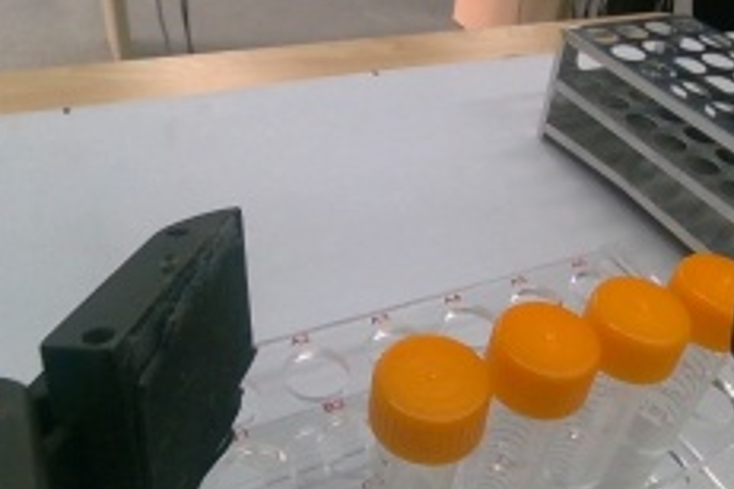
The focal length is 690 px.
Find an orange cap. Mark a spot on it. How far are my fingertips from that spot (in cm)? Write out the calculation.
Where the fingertips would meet: pixel (484, 253), depth ≈ 11.2 cm
Orange cap: pixel (541, 347), depth ≈ 12.6 cm
Forward = object depth - fingertip depth = 12.6 - 11.2 = 1.4 cm
Right of the fingertips ≈ 1.2 cm
Down from the fingertips ≈ 1.7 cm
Total distance = √(forward² + right² + down²) = √(1.4² + 1.2² + 1.7²) = 2.5 cm
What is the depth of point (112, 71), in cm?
48.6
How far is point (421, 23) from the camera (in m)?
2.42
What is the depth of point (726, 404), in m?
0.19
